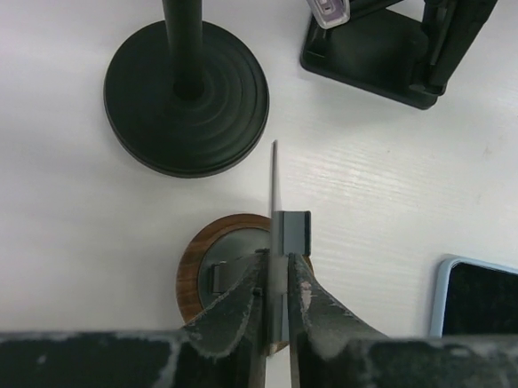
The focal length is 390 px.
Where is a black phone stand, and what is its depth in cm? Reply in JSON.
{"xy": [394, 55], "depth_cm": 30.2}
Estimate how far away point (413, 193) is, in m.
0.299
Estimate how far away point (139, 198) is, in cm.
25.9
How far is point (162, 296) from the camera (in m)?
0.254
